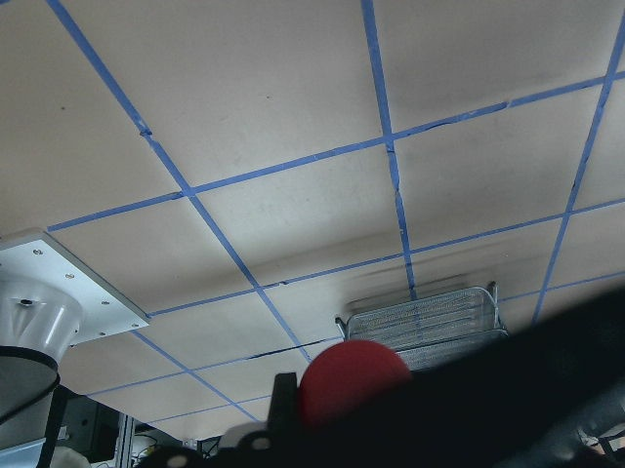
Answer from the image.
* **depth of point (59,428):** 22.5 inches
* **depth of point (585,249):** 29.3 inches
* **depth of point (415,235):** 25.8 inches
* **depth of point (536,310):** 35.7 inches
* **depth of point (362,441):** 3.8 inches
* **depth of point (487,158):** 21.5 inches
